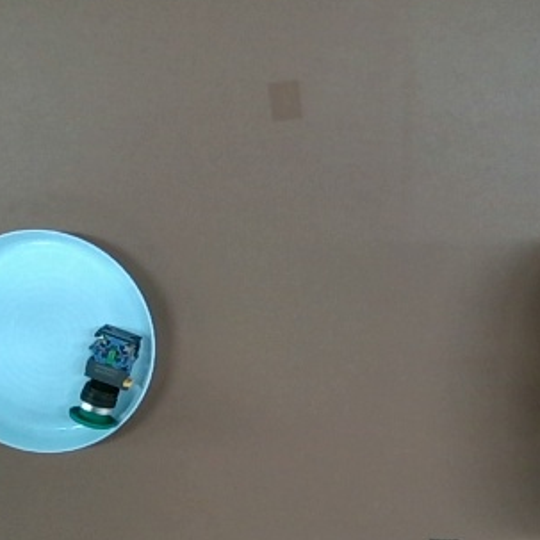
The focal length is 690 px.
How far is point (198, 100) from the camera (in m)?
0.545
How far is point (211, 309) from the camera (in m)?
0.568
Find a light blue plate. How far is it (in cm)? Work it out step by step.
Location: (22, 303)
Edge pixels: (41, 230), (41, 451)
Size in pixels = 451 - 230 = 221 px
True size ≈ 18.3 cm
Depth = focal length · true size / size in pixels = 690 · 18.3 / 221 = 57.1 cm
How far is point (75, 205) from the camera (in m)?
0.560
